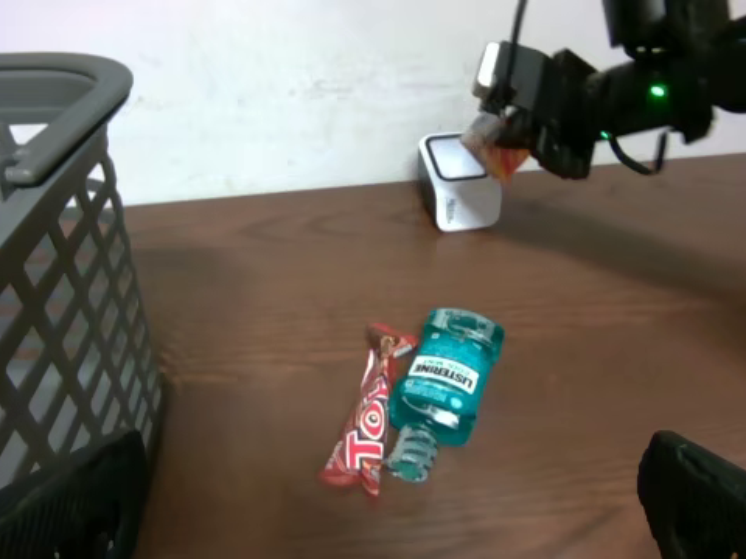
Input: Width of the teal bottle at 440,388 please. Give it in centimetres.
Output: Looks like 6.7cm.
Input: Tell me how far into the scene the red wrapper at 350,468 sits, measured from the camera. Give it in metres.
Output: 0.377m.
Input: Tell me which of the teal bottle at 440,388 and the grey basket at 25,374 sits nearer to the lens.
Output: The grey basket, by the look of it.
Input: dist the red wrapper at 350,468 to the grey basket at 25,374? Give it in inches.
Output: Around 9.0in, point to point.
